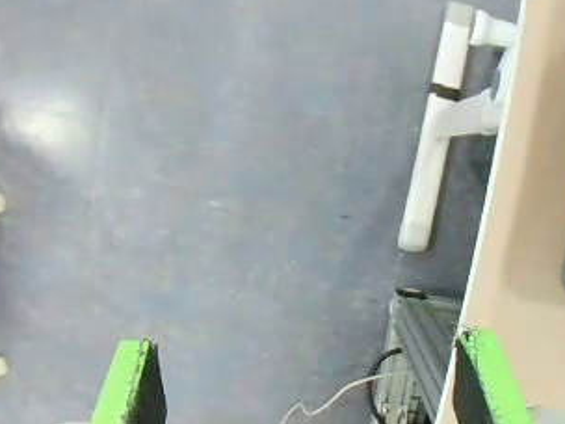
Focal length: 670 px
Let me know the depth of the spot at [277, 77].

Approximately 1335 millimetres.

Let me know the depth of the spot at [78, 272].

Approximately 1390 millimetres.

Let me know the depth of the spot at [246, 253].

Approximately 1368 millimetres.

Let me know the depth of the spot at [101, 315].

Approximately 1395 millimetres.

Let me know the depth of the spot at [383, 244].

Approximately 1356 millimetres.

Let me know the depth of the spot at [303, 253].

Approximately 1363 millimetres.

